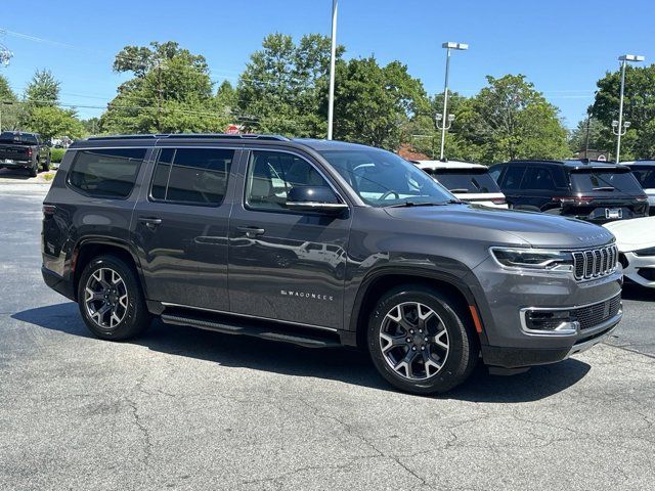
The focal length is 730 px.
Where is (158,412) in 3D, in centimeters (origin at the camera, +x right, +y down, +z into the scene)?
(-113, 112, 487)

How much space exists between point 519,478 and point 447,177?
25.7 feet

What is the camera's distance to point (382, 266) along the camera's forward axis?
17.0 feet

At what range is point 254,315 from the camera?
5871 mm

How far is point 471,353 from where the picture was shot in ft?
16.6

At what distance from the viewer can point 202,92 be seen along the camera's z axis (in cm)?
7075

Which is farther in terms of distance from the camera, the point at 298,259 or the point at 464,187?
the point at 464,187

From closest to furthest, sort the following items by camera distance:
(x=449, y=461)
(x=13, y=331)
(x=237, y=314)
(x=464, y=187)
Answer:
(x=449, y=461) < (x=237, y=314) < (x=13, y=331) < (x=464, y=187)

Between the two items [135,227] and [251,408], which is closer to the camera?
[251,408]

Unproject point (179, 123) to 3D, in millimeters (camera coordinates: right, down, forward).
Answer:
(-13105, -10838, 64562)

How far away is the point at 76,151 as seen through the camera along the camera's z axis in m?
7.18

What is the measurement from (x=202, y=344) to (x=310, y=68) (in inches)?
2607

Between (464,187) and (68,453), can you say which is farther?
(464,187)

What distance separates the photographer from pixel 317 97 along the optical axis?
219 ft

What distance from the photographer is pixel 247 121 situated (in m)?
69.6

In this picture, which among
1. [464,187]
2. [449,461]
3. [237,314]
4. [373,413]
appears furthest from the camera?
[464,187]

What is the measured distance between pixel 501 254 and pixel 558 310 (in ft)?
1.73

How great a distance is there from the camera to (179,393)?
17.4ft

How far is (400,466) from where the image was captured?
3975 millimetres

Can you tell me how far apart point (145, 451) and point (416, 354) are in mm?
2005

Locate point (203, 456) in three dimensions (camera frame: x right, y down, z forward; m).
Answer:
(-0.70, 1.20, 4.12)

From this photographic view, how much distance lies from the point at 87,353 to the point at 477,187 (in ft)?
22.6

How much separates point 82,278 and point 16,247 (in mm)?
6973
